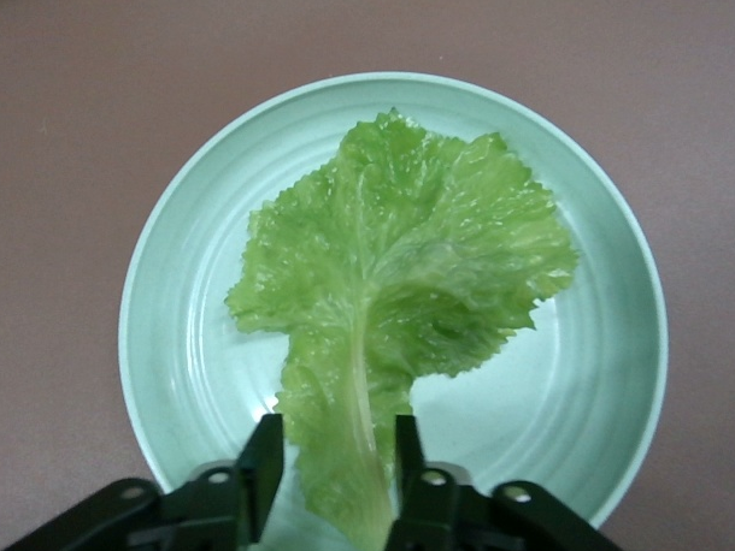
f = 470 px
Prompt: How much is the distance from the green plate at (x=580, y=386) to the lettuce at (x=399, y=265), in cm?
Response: 8.3 cm

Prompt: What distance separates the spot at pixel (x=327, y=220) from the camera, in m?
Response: 0.193 m

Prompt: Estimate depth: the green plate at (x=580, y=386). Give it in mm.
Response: 177 mm

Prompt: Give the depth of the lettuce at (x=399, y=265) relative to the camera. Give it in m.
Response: 0.174 m

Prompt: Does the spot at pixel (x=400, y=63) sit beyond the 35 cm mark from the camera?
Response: no

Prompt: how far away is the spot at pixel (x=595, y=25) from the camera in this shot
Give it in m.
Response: 0.230 m

